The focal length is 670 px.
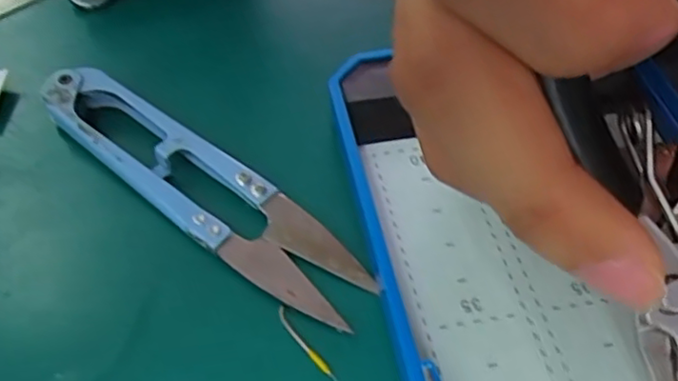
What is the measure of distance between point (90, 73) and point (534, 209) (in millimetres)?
130

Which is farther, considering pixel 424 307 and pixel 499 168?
pixel 424 307

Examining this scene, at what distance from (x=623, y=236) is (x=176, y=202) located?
0.329 feet

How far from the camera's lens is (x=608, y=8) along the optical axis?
92mm

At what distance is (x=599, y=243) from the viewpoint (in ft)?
0.345

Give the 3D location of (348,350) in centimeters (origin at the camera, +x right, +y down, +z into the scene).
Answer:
(0.2, 3.4, 14.0)

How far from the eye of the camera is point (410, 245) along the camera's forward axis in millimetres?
153

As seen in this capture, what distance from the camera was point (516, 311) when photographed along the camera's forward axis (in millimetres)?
143

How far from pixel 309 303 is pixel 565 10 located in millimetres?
83

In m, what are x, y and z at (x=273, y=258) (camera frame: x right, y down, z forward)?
(-0.015, 0.016, 0.153)

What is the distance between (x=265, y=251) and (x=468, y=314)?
4.8 cm

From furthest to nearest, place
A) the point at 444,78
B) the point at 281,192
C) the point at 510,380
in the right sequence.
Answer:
the point at 281,192 > the point at 510,380 > the point at 444,78

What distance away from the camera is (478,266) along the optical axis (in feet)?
0.491

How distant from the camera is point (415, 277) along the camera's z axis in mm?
147

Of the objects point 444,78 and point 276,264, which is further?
point 276,264

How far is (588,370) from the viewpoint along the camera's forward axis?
0.134 m

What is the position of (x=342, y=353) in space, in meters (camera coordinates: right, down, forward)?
(0.001, 0.034, 0.139)

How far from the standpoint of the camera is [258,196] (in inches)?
6.33

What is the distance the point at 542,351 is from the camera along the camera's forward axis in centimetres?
13.7

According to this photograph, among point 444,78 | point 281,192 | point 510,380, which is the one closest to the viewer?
point 444,78

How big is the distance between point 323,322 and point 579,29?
8.1 centimetres
